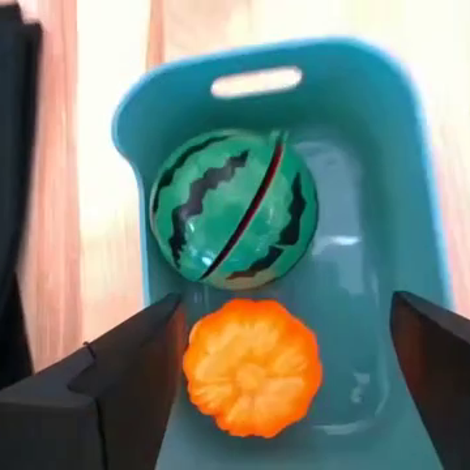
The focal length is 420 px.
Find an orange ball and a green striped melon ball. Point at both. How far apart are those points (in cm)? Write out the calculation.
Orange ball: pixel (252, 367), depth ≈ 13.9 cm
Green striped melon ball: pixel (233, 209), depth ≈ 13.3 cm
Offset across the image ≈ 5.2 cm
Depth offset = 13.9 − 13.3 = 0.6 cm
Distance = √(offset across the image² + depth offset²) = √(5.2² + 0.6²) = 5.2 cm
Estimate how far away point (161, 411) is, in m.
0.085
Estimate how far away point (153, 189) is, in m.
0.147
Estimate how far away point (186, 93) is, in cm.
15.1
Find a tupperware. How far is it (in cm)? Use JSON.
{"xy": [401, 183], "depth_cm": 14.9}
